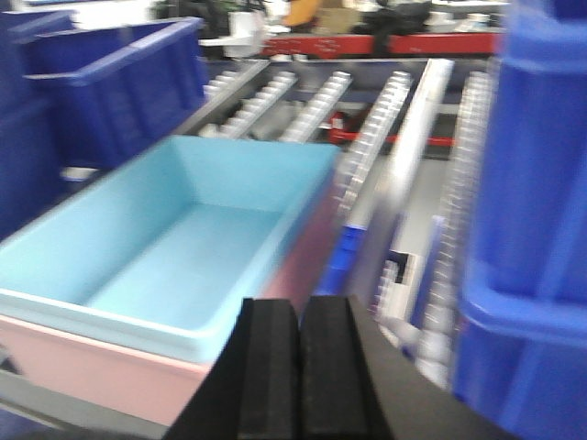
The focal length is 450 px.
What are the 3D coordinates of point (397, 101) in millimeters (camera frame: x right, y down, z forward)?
(217, -216, 946)

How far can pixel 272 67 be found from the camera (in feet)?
3.629

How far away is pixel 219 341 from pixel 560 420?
0.864 feet

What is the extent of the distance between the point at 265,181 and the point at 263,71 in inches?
22.72

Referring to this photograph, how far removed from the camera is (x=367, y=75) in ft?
3.449

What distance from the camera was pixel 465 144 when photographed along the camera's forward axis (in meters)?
0.758

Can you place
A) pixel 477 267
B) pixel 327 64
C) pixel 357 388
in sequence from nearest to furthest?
pixel 357 388 < pixel 477 267 < pixel 327 64

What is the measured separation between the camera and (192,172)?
650mm

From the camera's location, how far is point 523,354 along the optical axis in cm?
30.2

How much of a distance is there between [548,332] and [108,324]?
296mm

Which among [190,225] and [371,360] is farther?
[190,225]

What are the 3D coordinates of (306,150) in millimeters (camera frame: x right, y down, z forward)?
(17, -66, 555)

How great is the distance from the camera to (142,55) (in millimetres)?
746

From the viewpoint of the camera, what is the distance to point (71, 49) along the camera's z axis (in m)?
0.903

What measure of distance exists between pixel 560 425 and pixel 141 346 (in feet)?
1.064

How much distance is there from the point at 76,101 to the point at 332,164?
1.336 feet

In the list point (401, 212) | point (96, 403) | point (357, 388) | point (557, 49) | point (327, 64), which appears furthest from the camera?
point (327, 64)

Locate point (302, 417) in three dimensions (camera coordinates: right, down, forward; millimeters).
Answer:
(2, 36, 76)

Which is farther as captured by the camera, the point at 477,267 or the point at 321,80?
the point at 321,80

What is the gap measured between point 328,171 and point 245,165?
131 millimetres

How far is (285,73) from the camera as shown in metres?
1.109

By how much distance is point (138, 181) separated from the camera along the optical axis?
1.890 ft

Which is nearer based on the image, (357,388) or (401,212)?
(357,388)
